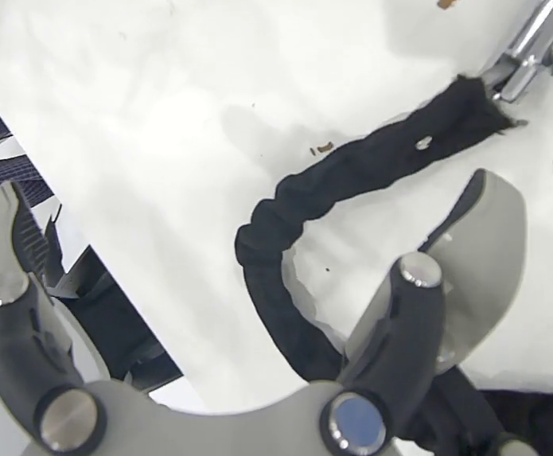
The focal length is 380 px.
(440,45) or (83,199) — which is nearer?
(440,45)

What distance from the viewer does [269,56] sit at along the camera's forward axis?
180 millimetres

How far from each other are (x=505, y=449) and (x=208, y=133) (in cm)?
18.4

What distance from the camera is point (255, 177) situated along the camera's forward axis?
0.212 meters

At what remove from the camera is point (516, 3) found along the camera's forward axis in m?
0.134

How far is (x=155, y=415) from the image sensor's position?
2.50 inches

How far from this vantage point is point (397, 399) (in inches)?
2.85

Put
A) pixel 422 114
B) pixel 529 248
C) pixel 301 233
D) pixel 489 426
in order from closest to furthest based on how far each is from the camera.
pixel 489 426 < pixel 422 114 < pixel 529 248 < pixel 301 233

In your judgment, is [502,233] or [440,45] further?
[440,45]

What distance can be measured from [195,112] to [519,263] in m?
0.173

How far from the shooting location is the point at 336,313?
225mm

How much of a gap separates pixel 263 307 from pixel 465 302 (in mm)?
137

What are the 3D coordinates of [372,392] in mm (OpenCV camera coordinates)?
(15, 27, 69)

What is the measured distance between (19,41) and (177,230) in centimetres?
19.3

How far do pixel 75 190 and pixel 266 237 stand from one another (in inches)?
7.24

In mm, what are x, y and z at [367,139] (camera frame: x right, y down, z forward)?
(35, -35, 158)

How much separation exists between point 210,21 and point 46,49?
14.7 centimetres

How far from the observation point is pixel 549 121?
0.482 ft

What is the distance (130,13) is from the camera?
202mm

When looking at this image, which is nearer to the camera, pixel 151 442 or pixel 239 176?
pixel 151 442

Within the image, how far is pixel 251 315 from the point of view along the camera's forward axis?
25.4 centimetres

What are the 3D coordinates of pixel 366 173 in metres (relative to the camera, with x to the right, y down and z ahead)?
(0.035, -0.022, 0.163)

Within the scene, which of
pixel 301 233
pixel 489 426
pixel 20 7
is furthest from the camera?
pixel 20 7
